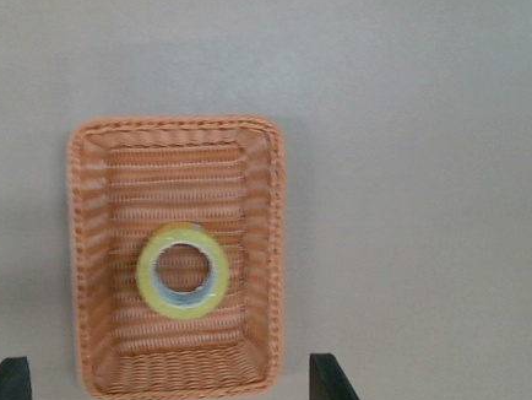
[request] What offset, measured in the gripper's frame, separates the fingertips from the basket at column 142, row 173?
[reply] Left by 5.8 cm; up by 3.1 cm; forward by 43.5 cm
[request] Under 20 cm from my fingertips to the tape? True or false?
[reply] False
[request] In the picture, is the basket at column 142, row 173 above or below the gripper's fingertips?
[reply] Above
